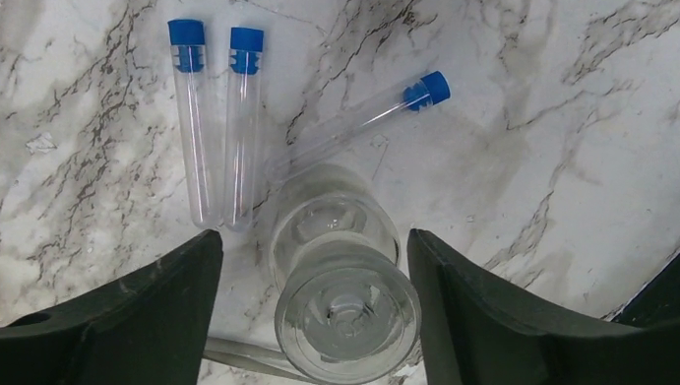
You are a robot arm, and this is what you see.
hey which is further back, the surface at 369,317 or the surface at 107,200 I think the surface at 107,200.
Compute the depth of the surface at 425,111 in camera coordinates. About 18.6 centimetres.
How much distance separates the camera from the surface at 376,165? About 19.1 centimetres.
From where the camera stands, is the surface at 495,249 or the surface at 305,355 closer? It looks like the surface at 305,355 is nearer.
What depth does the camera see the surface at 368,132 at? Looks like 18.6 centimetres.
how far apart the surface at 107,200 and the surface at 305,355 Somewhere around 12.3 centimetres.
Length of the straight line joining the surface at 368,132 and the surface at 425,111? I get 2.7 centimetres.
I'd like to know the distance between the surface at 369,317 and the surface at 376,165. Looks like 9.4 centimetres.
